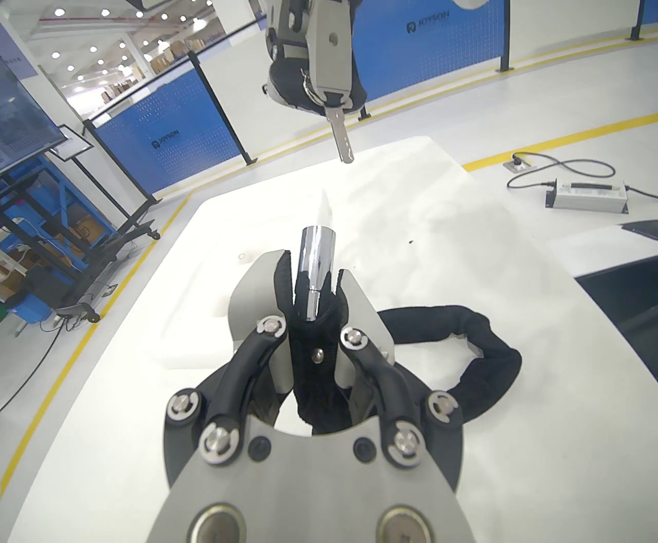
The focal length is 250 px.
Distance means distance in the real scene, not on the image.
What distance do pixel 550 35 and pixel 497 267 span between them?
3.69m

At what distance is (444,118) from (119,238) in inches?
121.29

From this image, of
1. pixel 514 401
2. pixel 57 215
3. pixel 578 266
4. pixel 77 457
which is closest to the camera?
pixel 514 401

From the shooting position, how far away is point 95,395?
30.4 centimetres

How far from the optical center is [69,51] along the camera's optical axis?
277.3 cm

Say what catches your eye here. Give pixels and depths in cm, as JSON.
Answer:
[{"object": "key", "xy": [340, 135], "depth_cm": 13.6}, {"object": "chrome cylinder", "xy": [316, 273], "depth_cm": 12.0}]

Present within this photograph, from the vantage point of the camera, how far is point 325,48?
0.12 meters

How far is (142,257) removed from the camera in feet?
7.22

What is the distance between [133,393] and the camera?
28.8 cm

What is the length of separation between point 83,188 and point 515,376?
11.825 ft

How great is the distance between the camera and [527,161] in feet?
4.16

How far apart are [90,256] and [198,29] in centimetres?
353.0

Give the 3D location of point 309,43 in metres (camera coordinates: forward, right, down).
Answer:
(0.125, -0.003, -0.124)

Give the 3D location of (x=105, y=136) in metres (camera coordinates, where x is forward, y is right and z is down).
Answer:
(2.741, -2.478, -1.666)

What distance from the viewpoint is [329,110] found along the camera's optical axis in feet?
0.43

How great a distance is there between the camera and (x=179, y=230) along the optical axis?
233.4 centimetres

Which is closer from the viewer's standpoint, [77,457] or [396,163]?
[77,457]

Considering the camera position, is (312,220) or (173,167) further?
(173,167)
